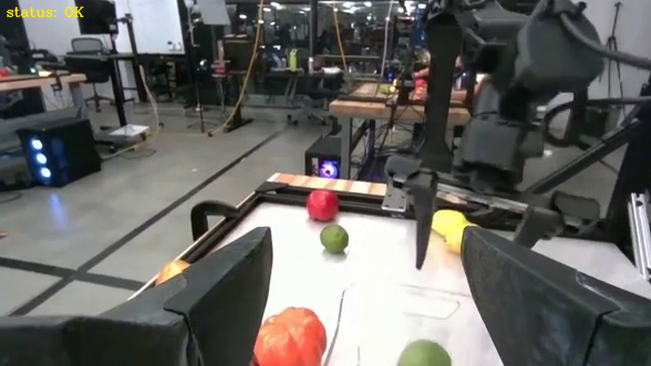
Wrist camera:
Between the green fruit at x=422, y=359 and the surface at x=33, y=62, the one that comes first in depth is the green fruit at x=422, y=359.
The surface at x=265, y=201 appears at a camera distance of 0.84 metres.
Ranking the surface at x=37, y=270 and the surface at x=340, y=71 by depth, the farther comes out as the surface at x=340, y=71.
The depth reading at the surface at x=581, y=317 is 0.06 metres.
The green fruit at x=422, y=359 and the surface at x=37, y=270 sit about 2.31 metres from each other.
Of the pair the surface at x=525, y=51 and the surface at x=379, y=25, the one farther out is the surface at x=379, y=25.
